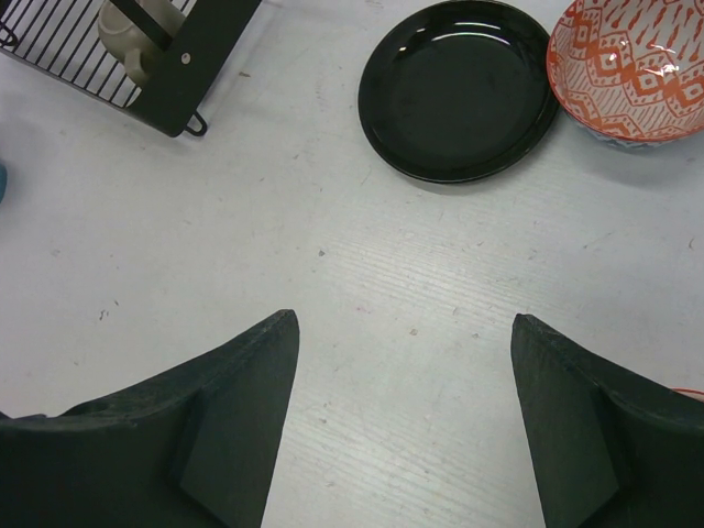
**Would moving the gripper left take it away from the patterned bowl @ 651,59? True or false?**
true

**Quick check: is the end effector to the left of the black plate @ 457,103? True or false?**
true

